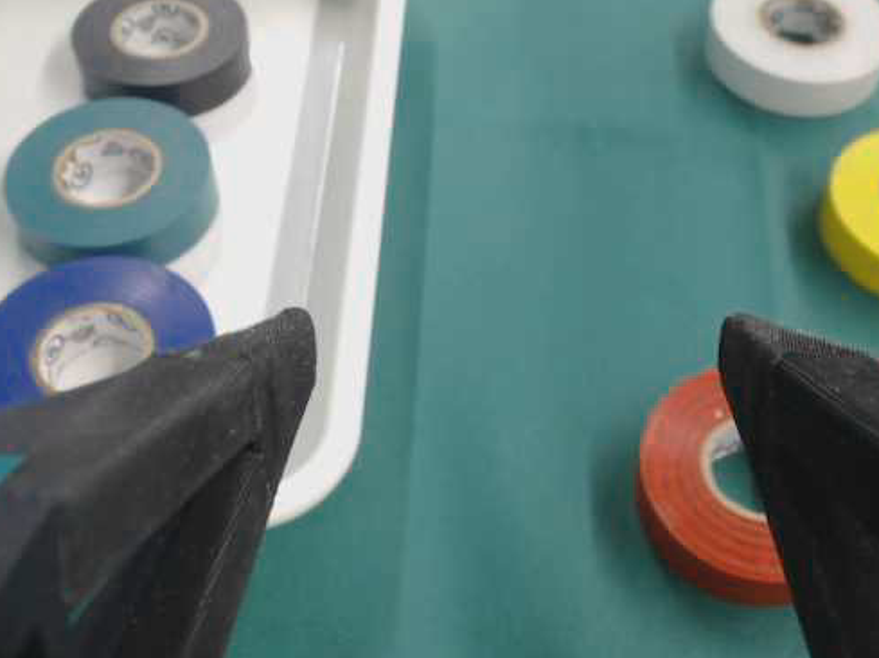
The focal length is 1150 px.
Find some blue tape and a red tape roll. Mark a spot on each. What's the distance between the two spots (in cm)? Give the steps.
Blue tape: at (79, 151), depth ≈ 40.6 cm
Red tape roll: at (714, 542), depth ≈ 33.0 cm
Difference in the image plane ≈ 24.4 cm
Depth difference = 40.6 − 33.0 = 7.6 cm
Total distance = √(difference in the image plane² + depth difference²) = √(24.4² + 7.6²) = 25.6 cm
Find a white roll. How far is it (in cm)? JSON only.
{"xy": [802, 38], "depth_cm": 49.4}
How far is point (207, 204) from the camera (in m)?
0.403
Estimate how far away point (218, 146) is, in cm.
43.4
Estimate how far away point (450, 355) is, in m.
0.385
